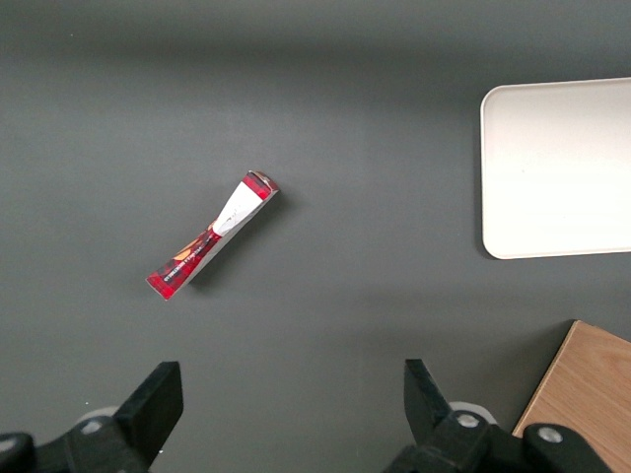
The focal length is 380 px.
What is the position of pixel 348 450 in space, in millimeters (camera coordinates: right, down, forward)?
(51, 357, 649)

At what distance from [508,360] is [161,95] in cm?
70.2

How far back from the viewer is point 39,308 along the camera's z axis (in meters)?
0.628

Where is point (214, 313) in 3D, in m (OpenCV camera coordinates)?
(-0.170, 0.118, 0.626)

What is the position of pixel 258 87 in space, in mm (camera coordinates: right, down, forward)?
(-92, -238, 588)

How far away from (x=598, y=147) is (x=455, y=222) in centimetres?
24.9

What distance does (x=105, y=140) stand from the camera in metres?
0.598

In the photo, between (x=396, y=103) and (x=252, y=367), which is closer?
(x=396, y=103)

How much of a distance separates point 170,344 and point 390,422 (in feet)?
1.287

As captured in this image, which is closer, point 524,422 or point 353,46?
point 353,46

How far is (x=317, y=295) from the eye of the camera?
24.44 inches

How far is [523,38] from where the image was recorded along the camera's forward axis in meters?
0.576

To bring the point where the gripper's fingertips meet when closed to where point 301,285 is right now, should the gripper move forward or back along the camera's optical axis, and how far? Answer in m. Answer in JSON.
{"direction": "forward", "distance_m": 0.456}

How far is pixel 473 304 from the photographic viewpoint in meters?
0.619

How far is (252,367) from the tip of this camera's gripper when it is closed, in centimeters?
50.6

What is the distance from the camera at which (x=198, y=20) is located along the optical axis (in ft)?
1.897

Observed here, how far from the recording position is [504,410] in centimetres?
63.8

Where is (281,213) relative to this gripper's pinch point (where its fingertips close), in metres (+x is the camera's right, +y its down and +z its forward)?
(-0.046, -0.097, 0.444)

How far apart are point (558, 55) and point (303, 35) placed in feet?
1.277

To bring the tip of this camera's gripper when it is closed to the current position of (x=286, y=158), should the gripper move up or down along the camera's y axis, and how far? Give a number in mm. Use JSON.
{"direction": "up", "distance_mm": 183}

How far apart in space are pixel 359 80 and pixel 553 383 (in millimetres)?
566

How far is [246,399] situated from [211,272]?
0.223m

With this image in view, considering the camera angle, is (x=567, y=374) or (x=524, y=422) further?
(x=524, y=422)

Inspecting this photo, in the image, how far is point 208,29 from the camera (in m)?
0.579

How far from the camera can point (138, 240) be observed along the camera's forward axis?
61.4 cm
